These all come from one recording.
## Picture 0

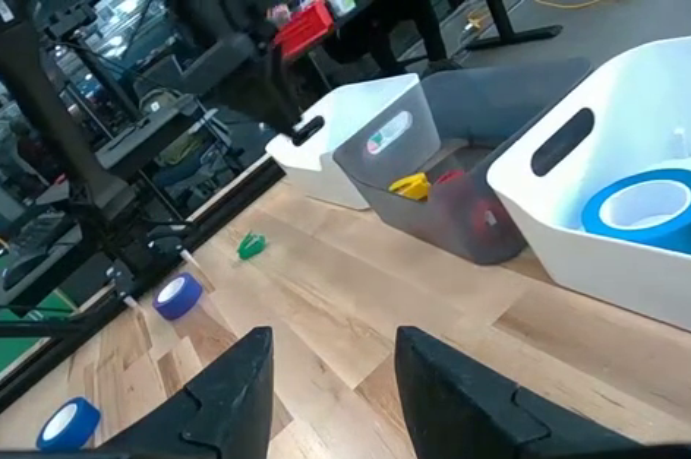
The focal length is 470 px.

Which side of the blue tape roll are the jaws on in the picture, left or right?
left
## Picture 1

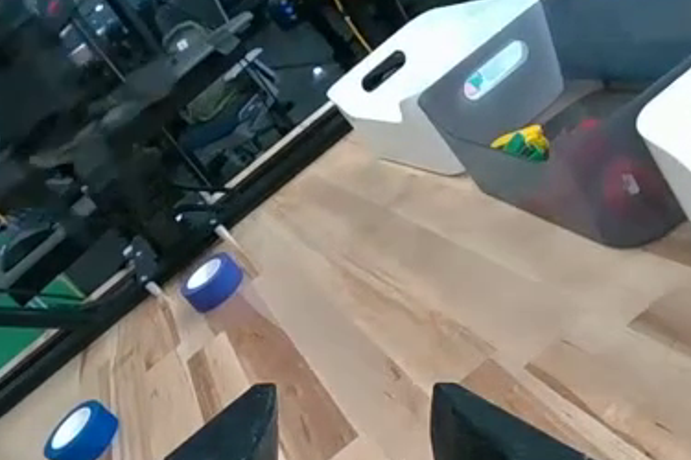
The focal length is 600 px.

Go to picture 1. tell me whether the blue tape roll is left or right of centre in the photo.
left
